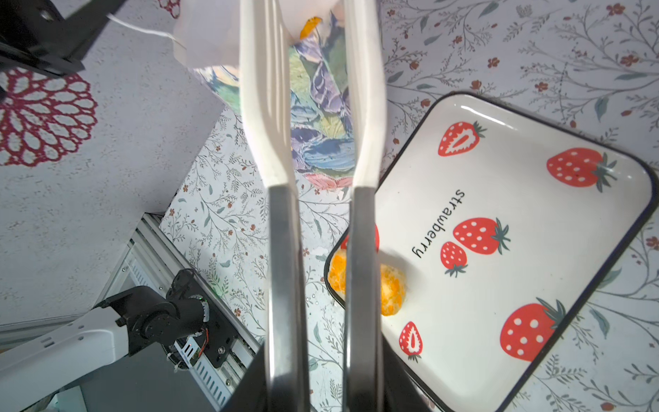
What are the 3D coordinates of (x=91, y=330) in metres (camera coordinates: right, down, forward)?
(-0.304, 0.149, 0.302)

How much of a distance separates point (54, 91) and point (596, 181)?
2.698 feet

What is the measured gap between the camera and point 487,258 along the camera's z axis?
0.317m

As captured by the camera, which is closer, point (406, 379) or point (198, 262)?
point (406, 379)

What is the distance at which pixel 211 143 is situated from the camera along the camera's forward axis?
22.52 inches

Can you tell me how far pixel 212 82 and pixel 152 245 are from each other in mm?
534

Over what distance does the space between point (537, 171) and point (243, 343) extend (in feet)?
1.716

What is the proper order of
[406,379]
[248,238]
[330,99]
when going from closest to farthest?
[406,379] < [330,99] < [248,238]

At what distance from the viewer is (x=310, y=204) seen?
43.6 centimetres

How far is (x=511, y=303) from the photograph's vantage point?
11.77 inches

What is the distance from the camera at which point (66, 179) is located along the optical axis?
0.465 metres

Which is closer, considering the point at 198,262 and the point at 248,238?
the point at 248,238

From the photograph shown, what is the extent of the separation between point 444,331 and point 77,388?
0.830 m

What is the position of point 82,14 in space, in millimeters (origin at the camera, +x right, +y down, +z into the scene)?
(-198, -144, 184)

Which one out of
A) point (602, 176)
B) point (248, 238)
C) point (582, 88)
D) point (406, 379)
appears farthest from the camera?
point (248, 238)

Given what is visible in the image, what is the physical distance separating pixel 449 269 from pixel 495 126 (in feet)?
0.668

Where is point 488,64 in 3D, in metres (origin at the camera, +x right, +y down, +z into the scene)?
(0.246, -0.206, 0.369)

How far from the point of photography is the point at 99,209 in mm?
533

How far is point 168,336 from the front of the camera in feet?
1.246

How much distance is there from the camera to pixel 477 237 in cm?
32.6

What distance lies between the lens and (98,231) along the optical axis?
54.9cm

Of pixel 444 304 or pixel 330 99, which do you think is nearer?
pixel 330 99

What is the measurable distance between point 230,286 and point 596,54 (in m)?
0.664
